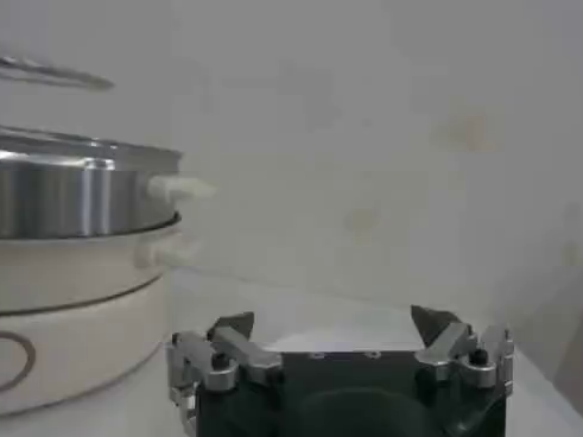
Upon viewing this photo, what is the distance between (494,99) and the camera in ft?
2.032

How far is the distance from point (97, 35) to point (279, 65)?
0.320 meters

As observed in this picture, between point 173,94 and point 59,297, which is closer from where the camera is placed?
point 59,297

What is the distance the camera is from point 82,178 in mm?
312

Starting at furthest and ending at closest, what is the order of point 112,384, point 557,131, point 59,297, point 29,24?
point 29,24 > point 557,131 > point 112,384 > point 59,297

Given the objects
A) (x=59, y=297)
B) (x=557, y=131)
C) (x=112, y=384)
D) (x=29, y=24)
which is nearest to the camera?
(x=59, y=297)

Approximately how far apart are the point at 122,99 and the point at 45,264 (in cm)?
47.6

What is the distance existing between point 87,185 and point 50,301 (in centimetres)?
9.6

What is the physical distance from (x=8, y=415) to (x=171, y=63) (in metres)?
0.553

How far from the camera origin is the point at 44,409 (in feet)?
1.102

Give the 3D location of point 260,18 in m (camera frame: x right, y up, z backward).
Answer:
(-0.050, 0.331, -0.648)

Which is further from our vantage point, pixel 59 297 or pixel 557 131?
pixel 557 131

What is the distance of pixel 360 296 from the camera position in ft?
2.290

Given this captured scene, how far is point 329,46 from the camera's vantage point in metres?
0.640

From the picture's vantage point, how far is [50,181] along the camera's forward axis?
0.297 m

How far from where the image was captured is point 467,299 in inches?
26.65

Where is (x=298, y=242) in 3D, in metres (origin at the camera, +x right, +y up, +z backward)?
(0.014, -0.044, -0.699)

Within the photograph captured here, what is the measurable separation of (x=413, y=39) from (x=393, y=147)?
17.6 cm

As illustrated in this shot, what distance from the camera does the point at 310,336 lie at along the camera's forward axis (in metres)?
0.472

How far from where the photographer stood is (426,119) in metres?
0.638

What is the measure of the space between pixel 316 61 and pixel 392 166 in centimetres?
21.8

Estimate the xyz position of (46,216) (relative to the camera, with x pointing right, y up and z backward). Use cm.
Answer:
(-18.3, 0.1, -30.0)

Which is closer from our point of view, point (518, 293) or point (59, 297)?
point (59, 297)
